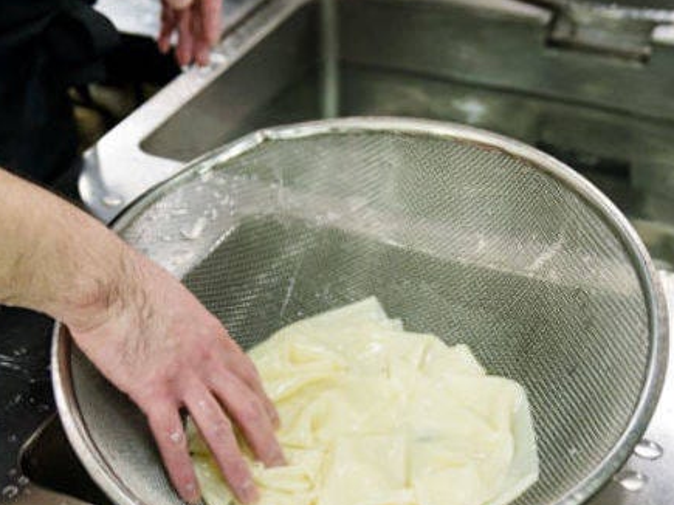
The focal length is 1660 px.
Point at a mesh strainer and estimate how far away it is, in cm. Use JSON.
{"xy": [429, 276], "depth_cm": 121.8}
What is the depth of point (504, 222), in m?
1.20
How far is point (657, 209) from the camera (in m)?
1.45
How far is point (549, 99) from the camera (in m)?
1.52
